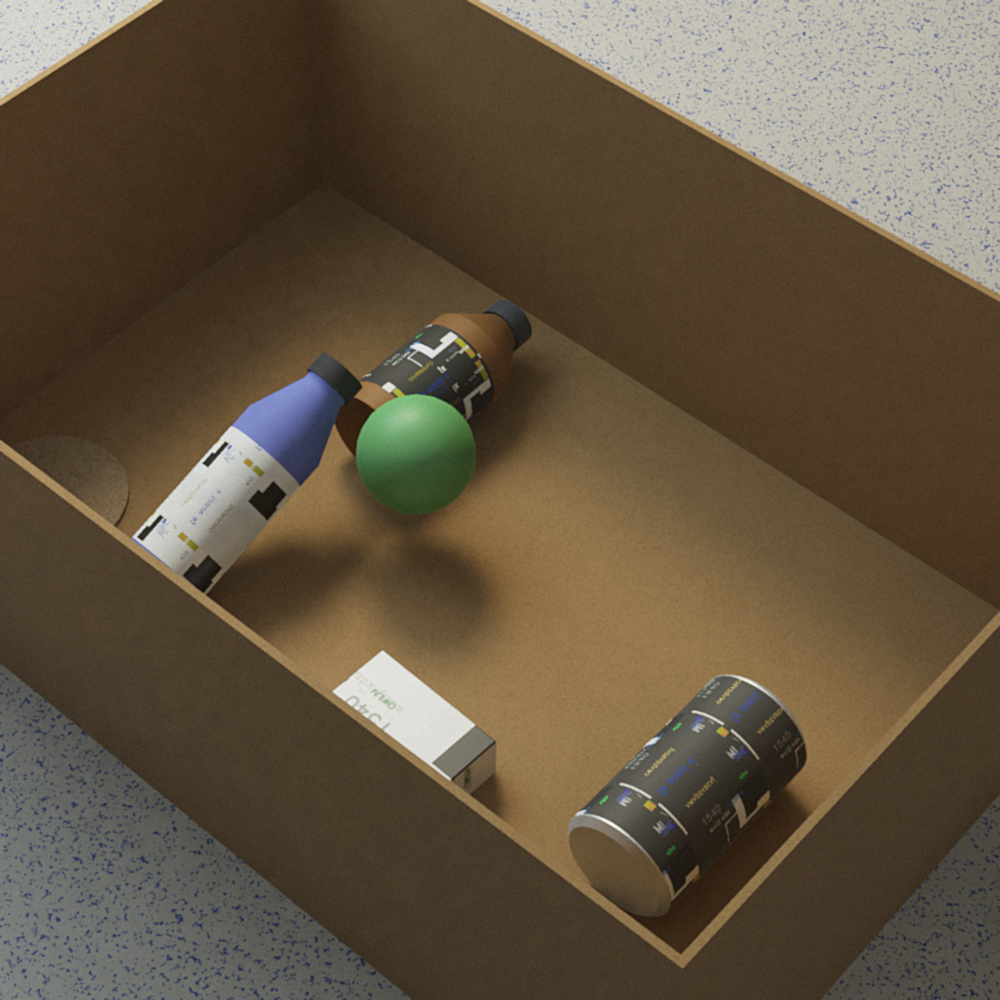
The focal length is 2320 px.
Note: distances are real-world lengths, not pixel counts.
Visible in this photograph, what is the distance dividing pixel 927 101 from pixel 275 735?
2.482 ft

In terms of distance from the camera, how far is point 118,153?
4.421ft

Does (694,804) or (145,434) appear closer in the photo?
(694,804)

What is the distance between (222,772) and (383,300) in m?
0.412

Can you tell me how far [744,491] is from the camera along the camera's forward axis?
136.3 cm

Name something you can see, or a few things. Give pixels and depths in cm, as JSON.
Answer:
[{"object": "ball", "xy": [416, 454], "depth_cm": 126.1}, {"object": "bottle", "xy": [443, 366], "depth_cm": 134.6}]

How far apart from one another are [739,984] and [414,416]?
0.394 m

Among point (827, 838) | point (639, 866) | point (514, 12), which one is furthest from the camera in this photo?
point (514, 12)

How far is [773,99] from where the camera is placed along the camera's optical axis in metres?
1.590

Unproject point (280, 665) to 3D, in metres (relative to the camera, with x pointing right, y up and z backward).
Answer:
(-0.096, -0.072, -1.017)

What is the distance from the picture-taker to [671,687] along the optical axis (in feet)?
4.177

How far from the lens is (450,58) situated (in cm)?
135.2

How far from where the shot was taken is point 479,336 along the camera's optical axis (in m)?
1.362

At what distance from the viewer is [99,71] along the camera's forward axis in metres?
1.296

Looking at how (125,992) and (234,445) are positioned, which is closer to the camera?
(125,992)

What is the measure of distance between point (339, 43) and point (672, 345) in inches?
10.97

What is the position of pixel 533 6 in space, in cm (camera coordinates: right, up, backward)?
(2.4, 35.1, -165.2)

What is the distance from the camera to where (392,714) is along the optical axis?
1225mm
